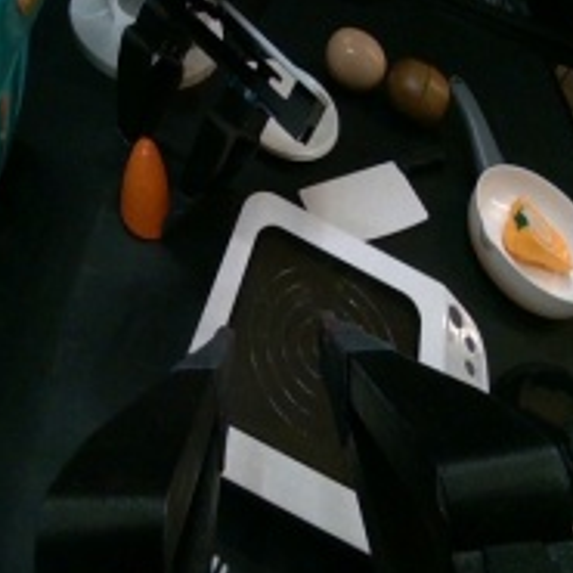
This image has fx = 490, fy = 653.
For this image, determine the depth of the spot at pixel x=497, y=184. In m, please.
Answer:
approximately 0.422 m
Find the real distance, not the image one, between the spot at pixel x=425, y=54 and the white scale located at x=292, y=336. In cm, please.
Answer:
approximately 36.9 cm
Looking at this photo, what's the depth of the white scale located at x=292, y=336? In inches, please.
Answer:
approximately 11.3 in
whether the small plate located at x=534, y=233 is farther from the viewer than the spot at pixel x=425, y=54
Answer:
no
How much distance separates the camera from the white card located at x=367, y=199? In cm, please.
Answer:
approximately 39.5 cm
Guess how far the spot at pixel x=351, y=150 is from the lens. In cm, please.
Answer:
approximately 42.1 cm
